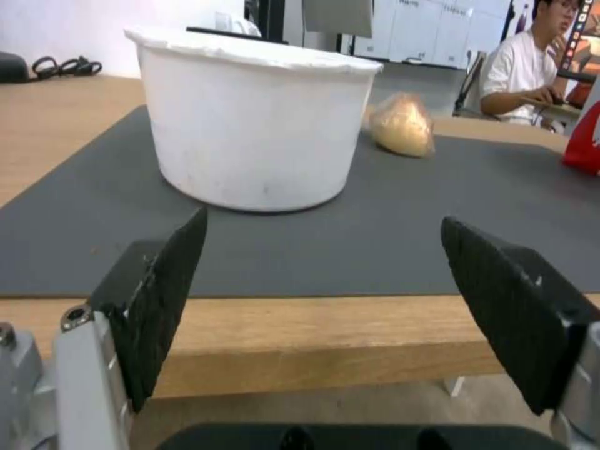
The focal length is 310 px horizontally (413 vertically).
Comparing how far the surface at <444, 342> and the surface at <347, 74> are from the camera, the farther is the surface at <347, 74>.
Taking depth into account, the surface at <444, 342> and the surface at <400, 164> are 286 mm apart.
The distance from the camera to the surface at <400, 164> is 429 mm.
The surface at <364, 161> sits 413 mm from the camera.
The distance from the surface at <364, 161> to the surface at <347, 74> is 191 mm.
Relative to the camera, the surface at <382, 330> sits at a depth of 177 mm.
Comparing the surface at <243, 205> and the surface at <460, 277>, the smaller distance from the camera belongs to the surface at <460, 277>.
